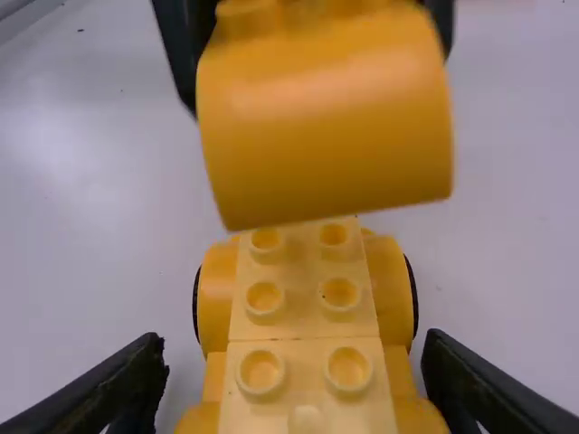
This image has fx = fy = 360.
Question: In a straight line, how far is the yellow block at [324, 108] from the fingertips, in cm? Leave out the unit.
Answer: 7.1

